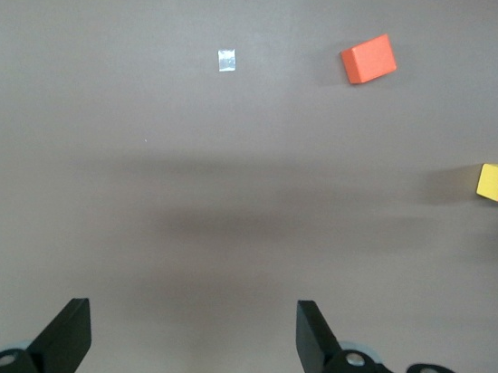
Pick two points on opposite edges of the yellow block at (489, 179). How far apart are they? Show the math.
True size ≈ 5.3 cm
Opposite edges: (489, 164), (489, 198)
Size in the image = 198 − 164 = 34 px
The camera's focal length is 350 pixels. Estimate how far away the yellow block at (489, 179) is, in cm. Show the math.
Distance from the camera = focal length × true size ÷ size in the image = 350 × 5.3 ÷ 34 = 54.6 cm
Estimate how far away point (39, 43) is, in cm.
51.3
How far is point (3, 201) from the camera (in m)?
0.574
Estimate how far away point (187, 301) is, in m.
0.610
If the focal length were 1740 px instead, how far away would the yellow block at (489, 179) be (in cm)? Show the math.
Distance from the camera = focal length × true size ÷ size in the image = 1740 × 5.3 ÷ 34 = 271.2 cm
